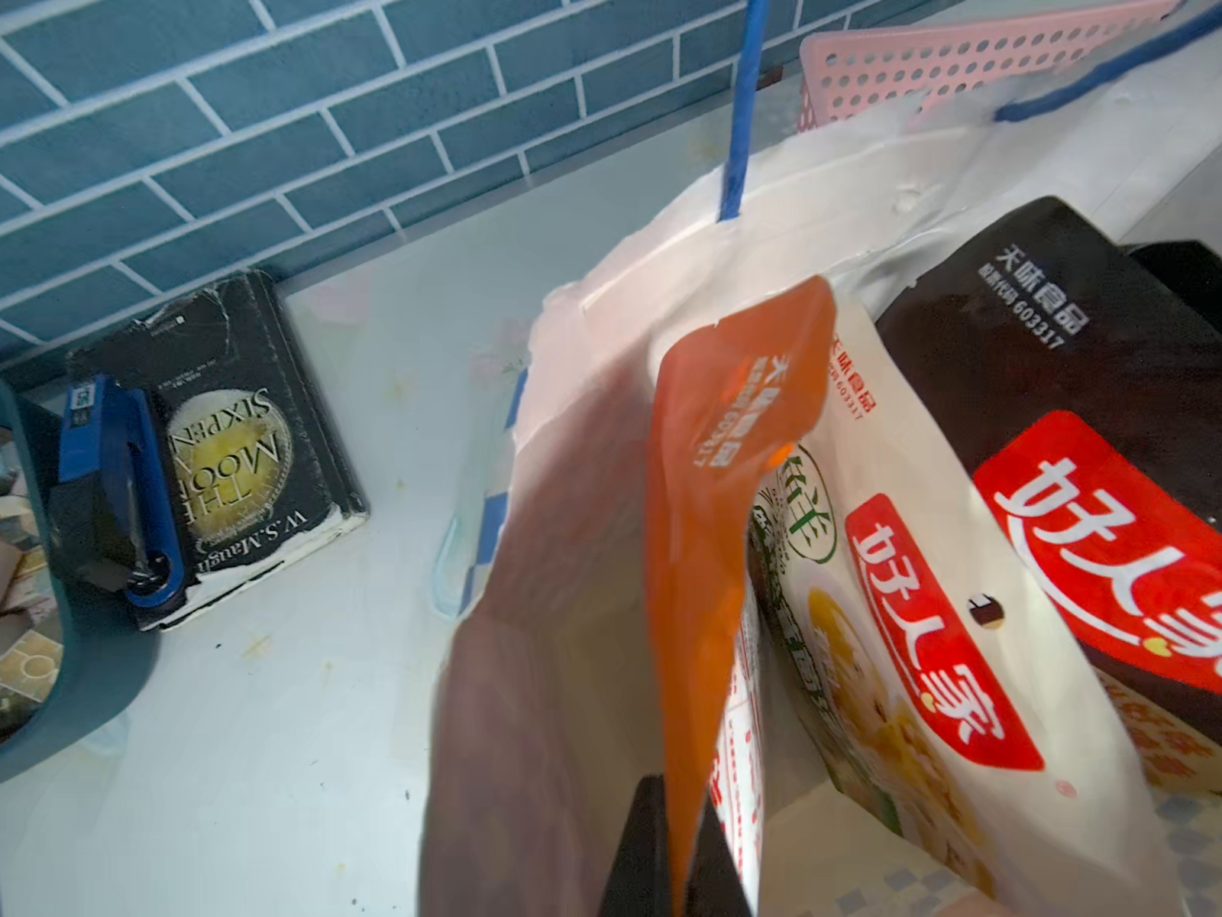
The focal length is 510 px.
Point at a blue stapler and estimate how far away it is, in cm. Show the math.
Position in the image: (110, 507)
Opposite edges: (87, 380), (122, 589)
Size in pixels = sqrt((122 - 87)^2 + (589 - 380)^2) = 212 px
Physical size: about 13.7 cm
Depth = focal length * physical size / size in pixels = 510 * 13.7 / 212 = 33.0 cm
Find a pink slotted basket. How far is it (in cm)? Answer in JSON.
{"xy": [874, 65], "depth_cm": 38.4}
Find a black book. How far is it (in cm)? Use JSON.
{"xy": [263, 485], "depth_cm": 35.5}
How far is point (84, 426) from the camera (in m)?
0.32
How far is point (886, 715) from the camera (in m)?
0.18
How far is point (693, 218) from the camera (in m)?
0.12
